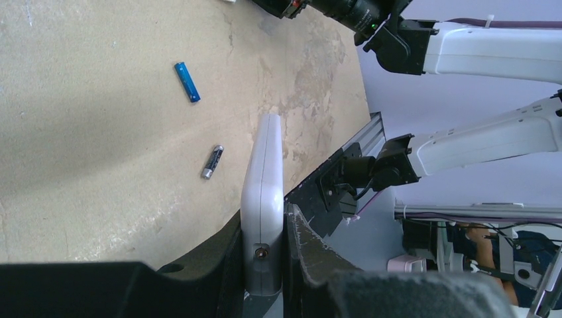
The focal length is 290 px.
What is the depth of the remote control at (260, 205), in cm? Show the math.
Real size ≈ 1.6 cm
Edges: (240, 205), (283, 205)
Size in the image = 283 − 240 = 43 px
Distance from the camera = focal length × real size ÷ size in the image = 290 × 1.6 ÷ 43 = 10.8 cm
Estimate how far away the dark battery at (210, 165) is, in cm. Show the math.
Real size ≈ 4.4 cm
Edges: (204, 178), (221, 145)
Size in the image = √((221 − 204)² + (178 − 145)²) = 37 px
Distance from the camera = focal length × real size ÷ size in the image = 290 × 4.4 ÷ 37 = 34.5 cm
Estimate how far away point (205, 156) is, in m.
0.324
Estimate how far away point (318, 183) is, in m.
0.507
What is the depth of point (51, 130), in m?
0.213
